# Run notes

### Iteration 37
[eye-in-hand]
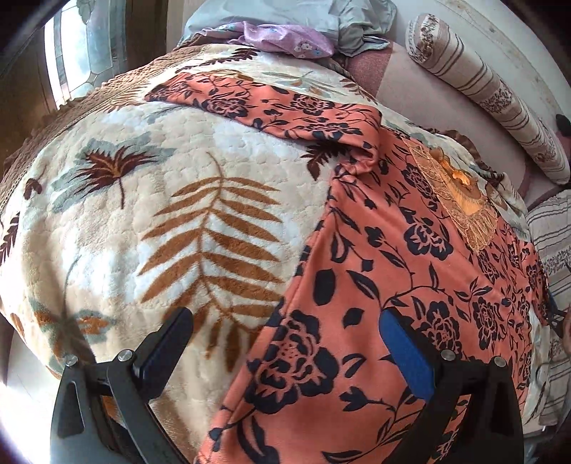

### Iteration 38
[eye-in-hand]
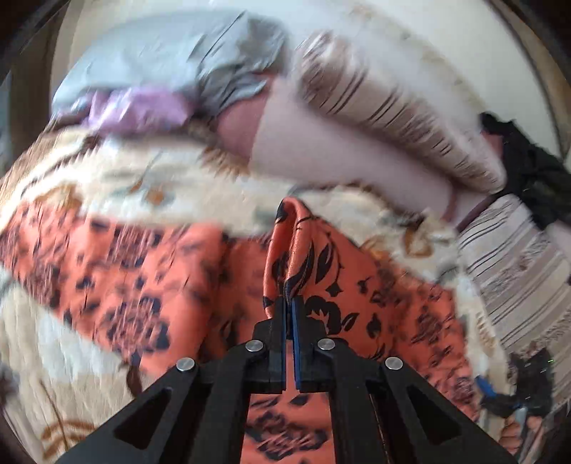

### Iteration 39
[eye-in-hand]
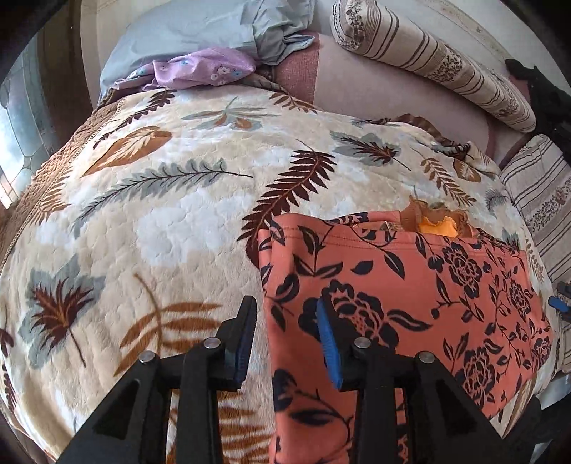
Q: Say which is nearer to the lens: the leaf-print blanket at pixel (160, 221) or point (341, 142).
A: leaf-print blanket at pixel (160, 221)
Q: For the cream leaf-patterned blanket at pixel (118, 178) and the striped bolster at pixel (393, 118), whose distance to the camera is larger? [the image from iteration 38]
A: striped bolster
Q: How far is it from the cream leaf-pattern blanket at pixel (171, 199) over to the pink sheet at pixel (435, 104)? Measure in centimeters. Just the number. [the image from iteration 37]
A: 65.5
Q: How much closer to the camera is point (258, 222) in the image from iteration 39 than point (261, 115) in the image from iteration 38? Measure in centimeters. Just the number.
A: 18.1
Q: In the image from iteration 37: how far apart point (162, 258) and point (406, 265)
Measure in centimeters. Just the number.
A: 20.4
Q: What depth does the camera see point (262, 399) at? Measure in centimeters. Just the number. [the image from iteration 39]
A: 12.7
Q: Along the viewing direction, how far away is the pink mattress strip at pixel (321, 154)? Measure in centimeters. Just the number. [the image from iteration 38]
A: 45.1
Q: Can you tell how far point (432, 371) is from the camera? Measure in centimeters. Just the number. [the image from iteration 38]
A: 24.6
